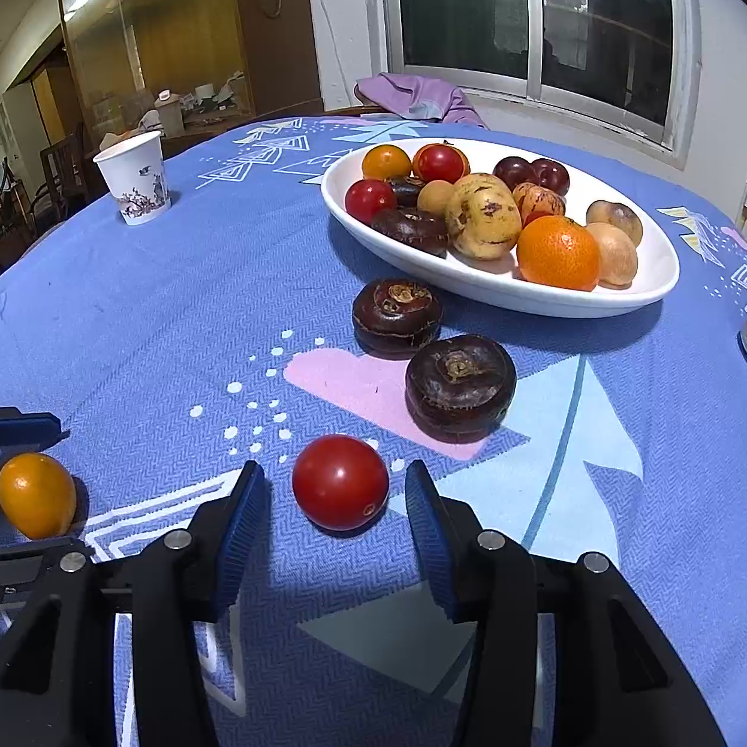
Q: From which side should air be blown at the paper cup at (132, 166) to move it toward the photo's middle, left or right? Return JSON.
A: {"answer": "left"}
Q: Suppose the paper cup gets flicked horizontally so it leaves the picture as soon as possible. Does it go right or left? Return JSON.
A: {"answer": "left"}
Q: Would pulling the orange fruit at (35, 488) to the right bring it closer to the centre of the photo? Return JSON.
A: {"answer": "yes"}
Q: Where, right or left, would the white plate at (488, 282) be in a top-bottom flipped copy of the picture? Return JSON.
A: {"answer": "right"}
